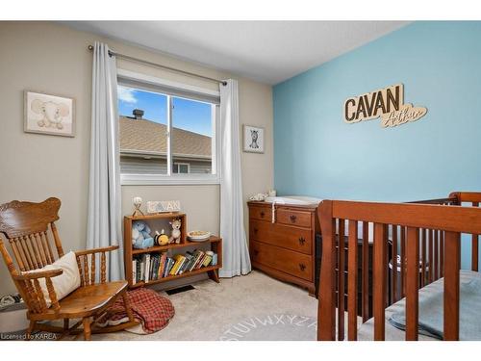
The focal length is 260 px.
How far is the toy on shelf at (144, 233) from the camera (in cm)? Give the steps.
Endpoints: (141, 220), (141, 248)
True size ≈ 26.5 cm
Size in the image = 248 - 220 = 28 px
Depth = focal length × true size / size in the image = 260 × 26.5 / 28 = 246.1 cm
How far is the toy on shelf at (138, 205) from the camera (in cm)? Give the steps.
Endpoints: (136, 196), (138, 215)
True size ≈ 18.0 cm
Size in the image = √((138 - 136)² + (215 - 196)²) = 19 px
Depth = focal length × true size / size in the image = 260 × 18.0 / 19 = 246.3 cm
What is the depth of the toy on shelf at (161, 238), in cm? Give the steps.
Endpoints: (162, 229), (162, 246)
True size ≈ 16.4 cm
Size in the image = 246 - 229 = 17 px
Depth = focal length × true size / size in the image = 260 × 16.4 / 17 = 250.8 cm
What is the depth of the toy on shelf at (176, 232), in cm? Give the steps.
Endpoints: (175, 218), (175, 243)
True size ≈ 24.9 cm
Size in the image = 243 - 218 = 25 px
Depth = focal length × true size / size in the image = 260 × 24.9 / 25 = 259.0 cm
